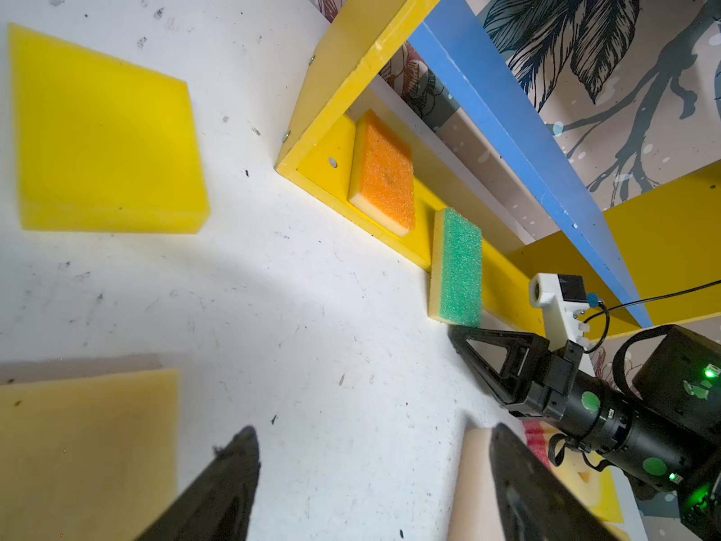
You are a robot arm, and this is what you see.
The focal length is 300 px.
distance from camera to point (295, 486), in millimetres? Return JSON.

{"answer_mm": 174}

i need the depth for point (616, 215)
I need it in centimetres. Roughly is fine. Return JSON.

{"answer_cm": 49}

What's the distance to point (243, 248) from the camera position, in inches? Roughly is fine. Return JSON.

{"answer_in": 8}

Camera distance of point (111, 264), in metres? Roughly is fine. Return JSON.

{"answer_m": 0.15}

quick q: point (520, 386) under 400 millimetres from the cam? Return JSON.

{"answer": true}

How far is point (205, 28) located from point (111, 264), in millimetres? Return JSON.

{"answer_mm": 208}

